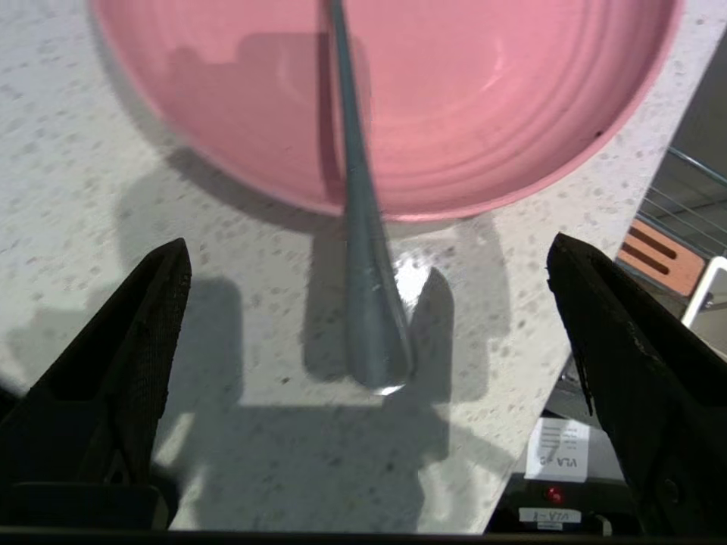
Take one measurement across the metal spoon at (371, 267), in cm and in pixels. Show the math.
Actual size: about 12.0 cm
Endpoints: (350, 52), (384, 395)
Size in pixels = sqrt((384 - 350)^2 + (395 - 52)^2) = 345 px
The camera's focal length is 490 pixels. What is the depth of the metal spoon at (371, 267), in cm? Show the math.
Distance from the camera = focal length * actual size / size in pixels = 490 * 12.0 / 345 = 17.0 cm
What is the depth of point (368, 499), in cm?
16.9
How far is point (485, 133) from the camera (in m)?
0.174
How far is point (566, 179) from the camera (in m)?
0.181
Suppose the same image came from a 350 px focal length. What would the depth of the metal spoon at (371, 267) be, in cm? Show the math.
Distance from the camera = focal length * actual size / size in pixels = 350 * 12.0 / 345 = 12.2 cm
